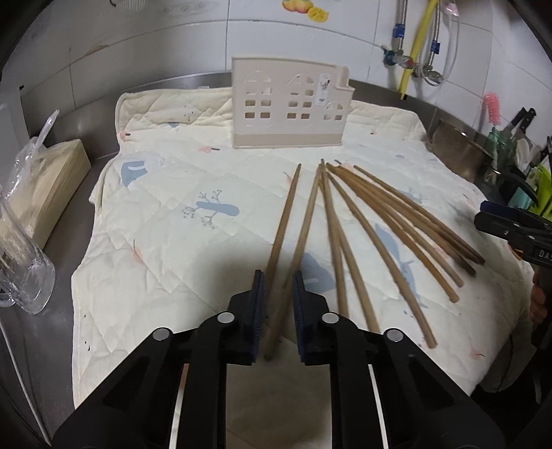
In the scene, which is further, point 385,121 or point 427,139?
point 427,139

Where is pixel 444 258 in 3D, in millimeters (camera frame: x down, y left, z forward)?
(40, -188, 183)

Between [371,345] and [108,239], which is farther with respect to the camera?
[108,239]

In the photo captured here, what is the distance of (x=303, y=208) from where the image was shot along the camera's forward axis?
223 mm

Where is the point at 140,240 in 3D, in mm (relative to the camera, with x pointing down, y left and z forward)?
(16, 131, 172)

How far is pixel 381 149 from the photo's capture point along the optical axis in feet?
1.207

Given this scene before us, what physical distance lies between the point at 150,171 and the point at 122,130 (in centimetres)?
15.2

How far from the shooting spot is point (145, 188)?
0.731 feet

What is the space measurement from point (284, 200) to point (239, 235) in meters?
0.067

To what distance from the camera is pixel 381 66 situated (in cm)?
37.3

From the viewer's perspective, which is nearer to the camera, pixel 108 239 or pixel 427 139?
pixel 108 239

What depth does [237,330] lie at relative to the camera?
0.075m

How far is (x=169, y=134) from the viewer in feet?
1.011

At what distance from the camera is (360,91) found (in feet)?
1.289

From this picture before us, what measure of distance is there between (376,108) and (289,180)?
0.361 metres

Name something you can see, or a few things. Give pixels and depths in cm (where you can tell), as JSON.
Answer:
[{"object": "wrapped pale block", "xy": [48, 187]}, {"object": "quilted mat", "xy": [165, 249], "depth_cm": 17.0}, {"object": "clear glass mug", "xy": [25, 276]}, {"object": "steel counter", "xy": [96, 169]}]

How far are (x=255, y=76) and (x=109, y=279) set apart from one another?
0.286 meters

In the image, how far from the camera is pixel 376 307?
148mm
